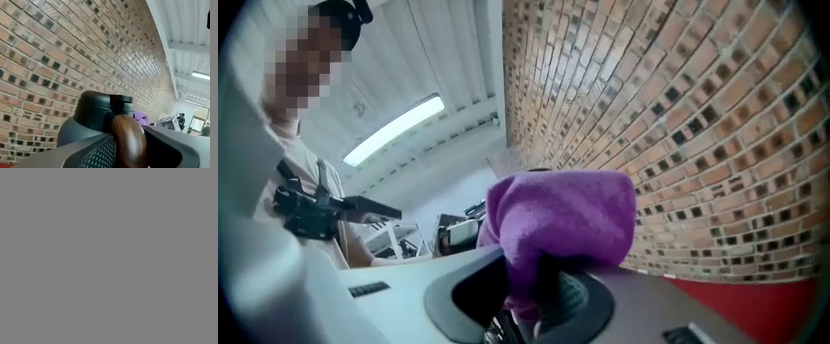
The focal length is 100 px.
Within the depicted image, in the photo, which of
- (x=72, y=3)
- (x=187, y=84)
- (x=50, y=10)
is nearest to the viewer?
(x=50, y=10)

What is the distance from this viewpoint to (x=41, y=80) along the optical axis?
58.0 centimetres

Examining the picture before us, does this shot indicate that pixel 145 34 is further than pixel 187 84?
No

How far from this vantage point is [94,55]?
75.6 centimetres

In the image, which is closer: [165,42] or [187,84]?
[165,42]

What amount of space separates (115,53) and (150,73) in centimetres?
91.0

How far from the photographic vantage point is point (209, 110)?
324.6 centimetres

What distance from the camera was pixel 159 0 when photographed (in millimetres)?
1124

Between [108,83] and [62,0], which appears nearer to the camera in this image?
[62,0]

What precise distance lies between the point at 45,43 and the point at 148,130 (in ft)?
2.161

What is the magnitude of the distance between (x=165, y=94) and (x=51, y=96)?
3.115m

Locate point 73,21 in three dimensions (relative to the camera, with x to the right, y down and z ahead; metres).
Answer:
(-0.227, -0.402, 0.570)

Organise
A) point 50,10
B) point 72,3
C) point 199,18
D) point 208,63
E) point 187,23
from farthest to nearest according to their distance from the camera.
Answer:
point 208,63 → point 187,23 → point 199,18 → point 72,3 → point 50,10

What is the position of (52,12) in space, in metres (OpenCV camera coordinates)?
(-0.336, -0.410, 0.478)

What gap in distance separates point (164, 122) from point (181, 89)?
5.398 meters

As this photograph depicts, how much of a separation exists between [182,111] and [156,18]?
544.5 cm

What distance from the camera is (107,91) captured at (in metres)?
0.965

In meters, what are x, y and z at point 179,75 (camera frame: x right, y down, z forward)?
(2.888, -0.322, 3.060)

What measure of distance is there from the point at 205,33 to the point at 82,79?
2240mm

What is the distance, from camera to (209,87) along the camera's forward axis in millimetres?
2521

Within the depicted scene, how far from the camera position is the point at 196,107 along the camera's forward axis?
3762mm

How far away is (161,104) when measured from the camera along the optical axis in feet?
8.752

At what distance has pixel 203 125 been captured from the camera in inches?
130.98
